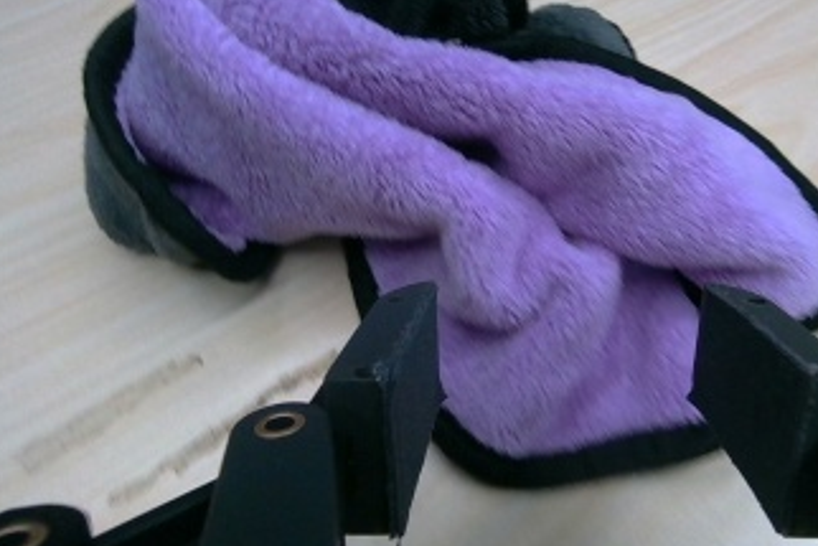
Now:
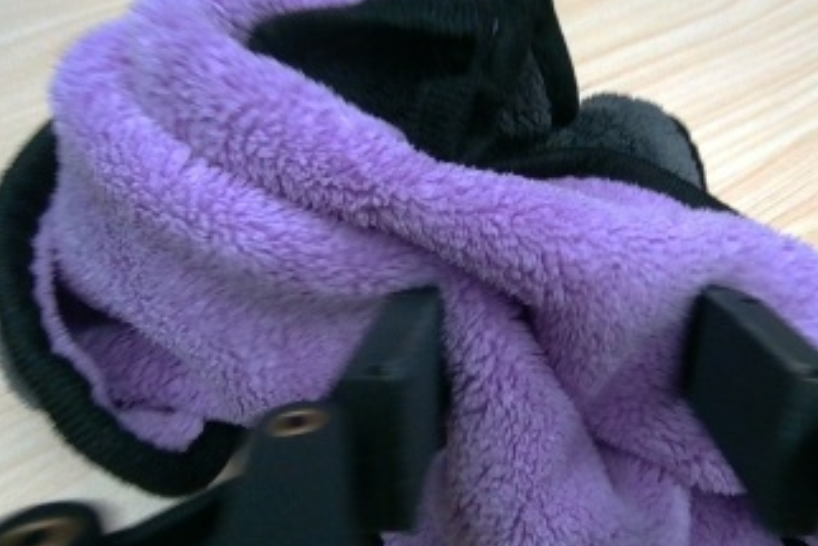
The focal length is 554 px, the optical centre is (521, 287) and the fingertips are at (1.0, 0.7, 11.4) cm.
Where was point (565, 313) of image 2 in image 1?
[523, 149]
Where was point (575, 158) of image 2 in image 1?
[524, 44]
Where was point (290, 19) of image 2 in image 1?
out of view
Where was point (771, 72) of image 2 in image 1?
out of view
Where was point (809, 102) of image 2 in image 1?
[729, 17]
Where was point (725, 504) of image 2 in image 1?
[649, 278]
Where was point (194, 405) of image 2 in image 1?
[238, 228]
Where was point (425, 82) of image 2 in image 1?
out of view
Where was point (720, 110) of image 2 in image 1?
[654, 25]
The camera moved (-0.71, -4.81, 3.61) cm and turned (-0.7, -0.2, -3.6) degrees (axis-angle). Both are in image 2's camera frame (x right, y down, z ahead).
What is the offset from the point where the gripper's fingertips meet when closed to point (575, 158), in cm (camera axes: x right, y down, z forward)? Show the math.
Same point in image 1: (524, 44)
Lens distortion: small
Corrected for the turn = (524, 44) rotated by (0.7, 0.2, 3.6) degrees = (542, 37)
Disparity in y = 37 - 158 = -121 px
Pixels from centre = 37 - 287 = -250 px
Depth = (focal length × move down - pixels from centre × move ahead) / disparity = (554 × (-4.81) - (-250) × 3.61) / (-121) = (-2664.74 - (-902.5)) / (-121) = -1762.24 / (-121) = 14.6 cm
Right of the camera = (x - centre x) × depth / focal length = (575 - 521) × 14.6 / 554 = 1.4 cm
Down from the camera = (y - centre y) × depth / focal length = (158 - 287) × 14.6 / 554 = -3.4 cm
From the fingertips = (right, down, depth) - fingertips = (1.4, -3.4, 14.6) - (1.0, 0.7, 11.4) = (0.4, -4.1, 3.2) cm
Is that point where the fingertips would close? no
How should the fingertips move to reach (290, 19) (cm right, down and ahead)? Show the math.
Same point in image 1: out of view, so can't triangulate
Depth by eye ≈ 11.8 cm
Right of the camera = (x - centre x) × depth / focal length = (290 - 521) × 11.8 / 554 = -4.9 cm
Down from the camera = (y - centre y) × depth / focal length = (19 - 287) × 11.8 / 554 = -5.7 cm
From the fingertips = (right, down, depth) - fingertips = (-4.9, -5.7, 11.8) - (1.0, 0.7, 11.4) = (-5.9, -6.4, 0.4) cm
Is that point where the fingertips would close? no
